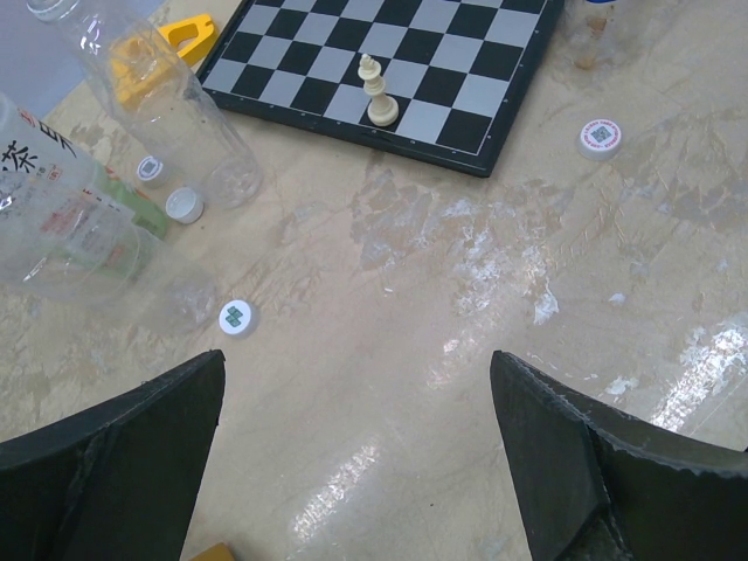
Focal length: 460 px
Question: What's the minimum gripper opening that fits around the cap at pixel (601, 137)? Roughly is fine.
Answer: 3 centimeters

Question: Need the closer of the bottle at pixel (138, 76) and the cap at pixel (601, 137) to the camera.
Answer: The bottle is closer.

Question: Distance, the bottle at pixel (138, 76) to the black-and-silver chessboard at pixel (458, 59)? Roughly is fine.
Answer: Close to 25 centimeters.

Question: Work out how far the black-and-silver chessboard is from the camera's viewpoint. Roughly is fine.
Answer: Approximately 38 centimeters.

